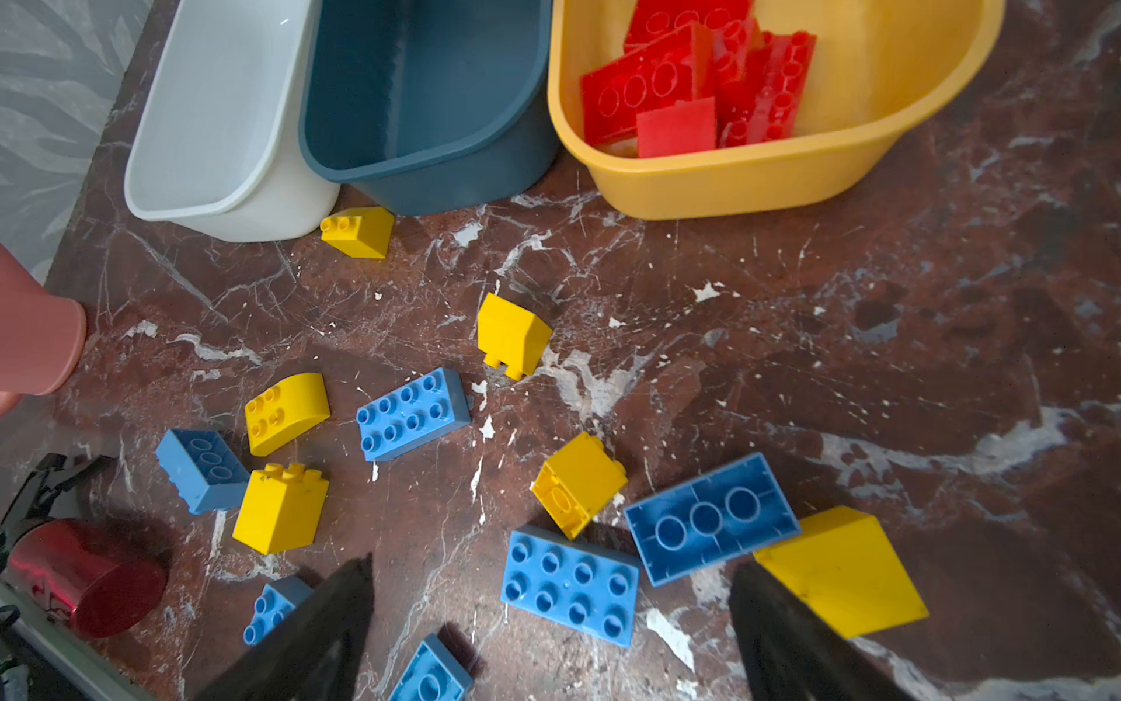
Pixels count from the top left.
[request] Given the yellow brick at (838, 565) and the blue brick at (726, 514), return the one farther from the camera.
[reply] the blue brick
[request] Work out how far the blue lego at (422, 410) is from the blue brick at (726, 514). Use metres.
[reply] 0.17 metres
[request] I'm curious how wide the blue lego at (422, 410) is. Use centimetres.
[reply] 3 centimetres
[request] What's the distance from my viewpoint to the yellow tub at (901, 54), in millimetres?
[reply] 181 millimetres
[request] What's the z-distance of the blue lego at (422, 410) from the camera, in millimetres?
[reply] 231 millimetres
